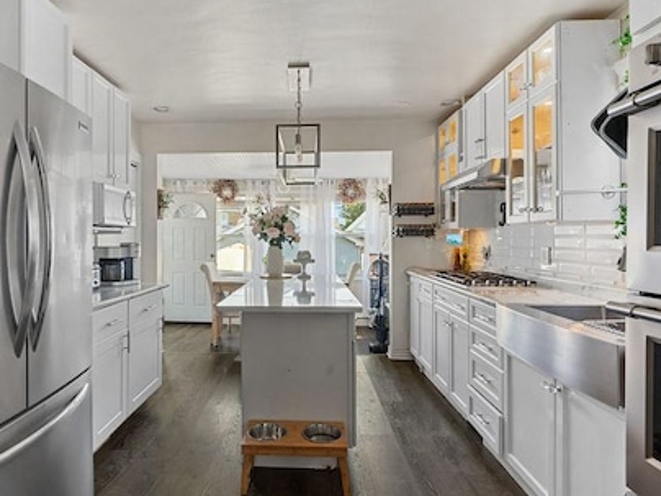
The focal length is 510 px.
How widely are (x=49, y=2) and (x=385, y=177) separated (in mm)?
5697

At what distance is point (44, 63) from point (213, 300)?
4104 millimetres

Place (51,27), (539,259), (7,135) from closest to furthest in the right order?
1. (7,135)
2. (51,27)
3. (539,259)

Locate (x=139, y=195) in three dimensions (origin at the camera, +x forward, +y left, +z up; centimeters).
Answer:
(516, 202, 55)

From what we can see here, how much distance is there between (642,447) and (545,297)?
76.0 inches

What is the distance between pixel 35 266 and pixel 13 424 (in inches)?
19.4

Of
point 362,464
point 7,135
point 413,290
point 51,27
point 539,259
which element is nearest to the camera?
point 7,135

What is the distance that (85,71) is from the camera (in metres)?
3.15

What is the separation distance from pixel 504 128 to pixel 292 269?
2.17 metres

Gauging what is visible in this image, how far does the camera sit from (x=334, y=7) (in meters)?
2.72

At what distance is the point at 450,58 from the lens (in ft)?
11.8

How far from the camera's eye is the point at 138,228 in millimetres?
5035

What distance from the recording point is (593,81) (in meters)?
2.81

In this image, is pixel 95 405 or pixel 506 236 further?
pixel 506 236

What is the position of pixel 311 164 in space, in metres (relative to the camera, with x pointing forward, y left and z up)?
(3.87, 0.16, 0.64)

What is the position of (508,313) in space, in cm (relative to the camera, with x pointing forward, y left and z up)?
(257, -86, -32)

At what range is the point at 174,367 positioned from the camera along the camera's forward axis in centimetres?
496

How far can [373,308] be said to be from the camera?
22.4ft

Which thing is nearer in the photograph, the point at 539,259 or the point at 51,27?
the point at 51,27

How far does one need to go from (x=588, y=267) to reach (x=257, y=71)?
8.50 ft

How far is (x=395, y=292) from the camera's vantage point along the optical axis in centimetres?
539

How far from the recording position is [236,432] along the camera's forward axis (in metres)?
3.33
